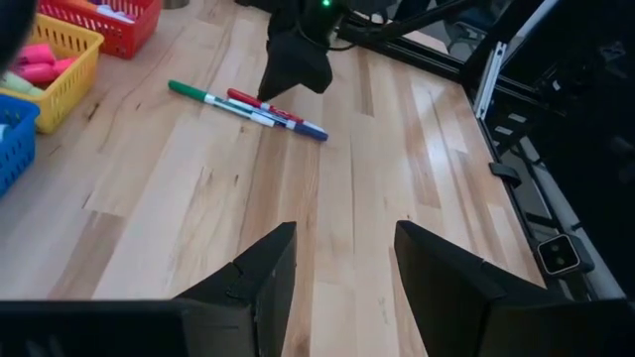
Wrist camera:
Question: Compared with the yellow bin at (73, 41), is the blue bin at (18, 112) down or up in the picture?
Answer: down

Question: depth check: moving the blue bin at (18, 112) to the green marker at (182, 88), does it go closer to the camera or farther from it?
Answer: farther

Question: Which side of the blue bin at (18, 112) are the gripper jaws on in the image, right or left?
Answer: right

Question: The gripper stays where it is. In which sideways direction in the picture should the yellow bin at (73, 41) be moved to line up with it?
Answer: right

Question: In the wrist camera image, does the yellow bin at (73, 41) need to be moved right or left to be at the green marker at (182, 88)?
Answer: right

